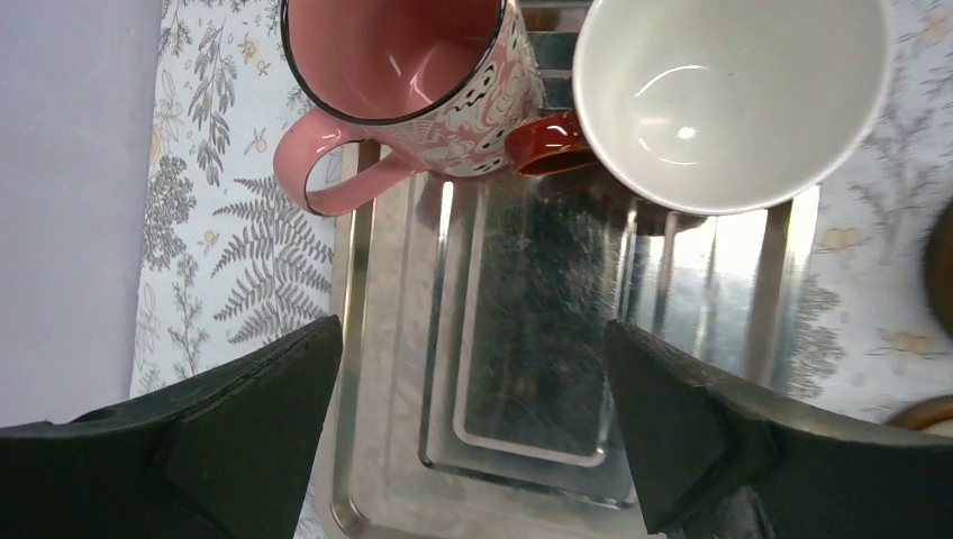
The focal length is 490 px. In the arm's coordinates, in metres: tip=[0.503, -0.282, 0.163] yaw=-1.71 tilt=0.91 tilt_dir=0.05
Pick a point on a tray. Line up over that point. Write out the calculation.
Tray: at (539, 337)
Spot straight below the gripper: (531, 309)
Gap right in the picture: about 0.004 m
Gap up in the picture: about -0.017 m
Picture right, in the arm's axes = (cos(yaw), sin(yaw)) = (cos(-1.71), sin(-1.71)) = (-0.139, -0.990)
Picture up, in the arm's axes = (-sin(yaw), cos(yaw)) = (0.990, -0.139)
Move = gap right * picture right + gap up * picture up = 0.004 * (-0.139, -0.990) + (-0.017) * (0.990, -0.139) = (-0.017, -0.002) m
Target = tip + move = (0.503, -0.282) + (-0.017, -0.002) = (0.486, -0.284) m
Distance to move = sqrt((-0.017)^2 + (-0.002)^2) = 0.017 m
Lined up to begin with (within 0.02 m)? 0.017 < 0.02, so yes
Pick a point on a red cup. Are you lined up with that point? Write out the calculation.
Red cup: at (731, 90)
Spot straight below the gripper: (531, 309)
Gap right in the picture: about 0.103 m
Gap up in the picture: about 0.111 m
Picture right, in the arm's axes = (cos(yaw), sin(yaw)) = (cos(-1.71), sin(-1.71)) = (-0.139, -0.990)
Picture up, in the arm's axes = (-sin(yaw), cos(yaw)) = (0.990, -0.139)
Move = gap right * picture right + gap up * picture up = 0.103 * (-0.139, -0.990) + 0.111 * (0.990, -0.139) = (0.096, -0.117) m
Target = tip + move = (0.503, -0.282) + (0.096, -0.117) = (0.599, -0.399) m
Distance to move = sqrt(0.096^2 + (-0.117)^2) = 0.151 m
Lined up (within 0.02 m)? 0.151 >= 0.02, so no
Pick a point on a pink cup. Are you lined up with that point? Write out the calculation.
Pink cup: at (405, 56)
Spot straight below the gripper: (531, 309)
Gap right in the picture: about -0.064 m
Gap up in the picture: about 0.138 m
Picture right, in the arm's axes = (cos(yaw), sin(yaw)) = (cos(-1.71), sin(-1.71)) = (-0.139, -0.990)
Picture up, in the arm's axes = (-sin(yaw), cos(yaw)) = (0.990, -0.139)
Move = gap right * picture right + gap up * picture up = -0.064 * (-0.139, -0.990) + 0.138 * (0.990, -0.139) = (0.146, 0.044) m
Target = tip + move = (0.503, -0.282) + (0.146, 0.044) = (0.649, -0.238) m
Distance to move = sqrt(0.146^2 + 0.044^2) = 0.152 m
Lined up (within 0.02 m)? 0.152 >= 0.02, so no
